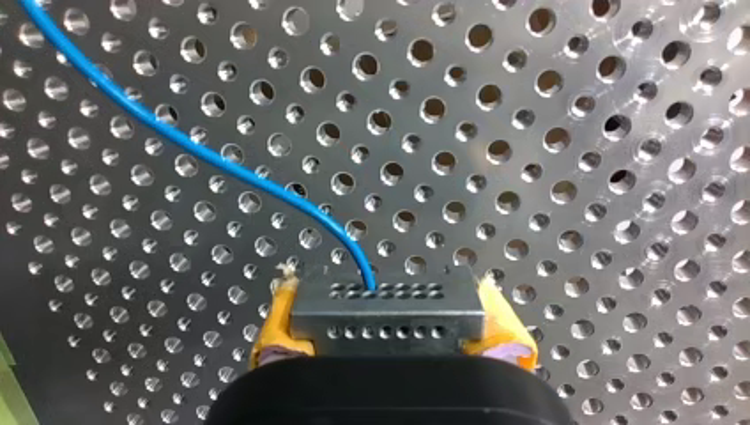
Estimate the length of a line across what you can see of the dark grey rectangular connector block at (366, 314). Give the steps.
True size ≈ 3.9 cm
Endpoints: (292, 318), (481, 310)
Apparent size = √((481 - 292)² + (318 - 310)²) = 189 px
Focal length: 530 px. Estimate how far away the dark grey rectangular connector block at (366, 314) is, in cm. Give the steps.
Distance = focal length × true size / apparent size = 530 × 3.9 / 189 = 10.9 cm
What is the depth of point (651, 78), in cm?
17.8
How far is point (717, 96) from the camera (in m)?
0.178
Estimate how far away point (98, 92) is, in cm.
20.6
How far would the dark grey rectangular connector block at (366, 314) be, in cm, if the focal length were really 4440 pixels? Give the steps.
Distance = focal length × true size / apparent size = 4440 × 3.9 / 189 = 91.6 cm
